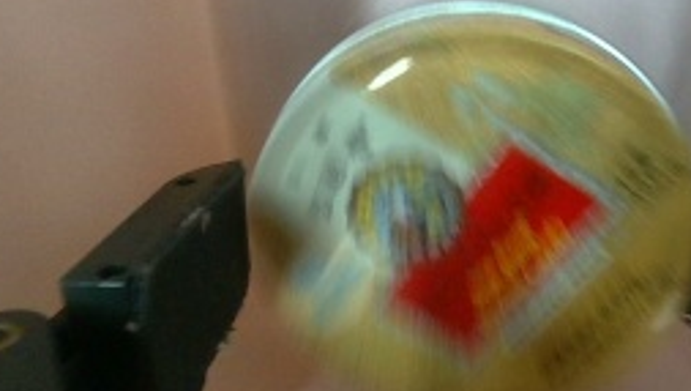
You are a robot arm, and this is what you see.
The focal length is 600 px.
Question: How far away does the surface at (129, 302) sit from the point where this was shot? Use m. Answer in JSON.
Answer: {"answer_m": 0.068}

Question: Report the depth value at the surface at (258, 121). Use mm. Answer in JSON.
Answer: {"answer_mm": 135}

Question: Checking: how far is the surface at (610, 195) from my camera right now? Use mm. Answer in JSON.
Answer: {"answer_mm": 77}

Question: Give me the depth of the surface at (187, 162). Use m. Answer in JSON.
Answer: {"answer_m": 0.143}

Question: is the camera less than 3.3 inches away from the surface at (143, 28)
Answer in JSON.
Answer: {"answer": false}

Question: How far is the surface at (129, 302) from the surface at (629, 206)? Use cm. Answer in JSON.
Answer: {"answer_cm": 6.4}

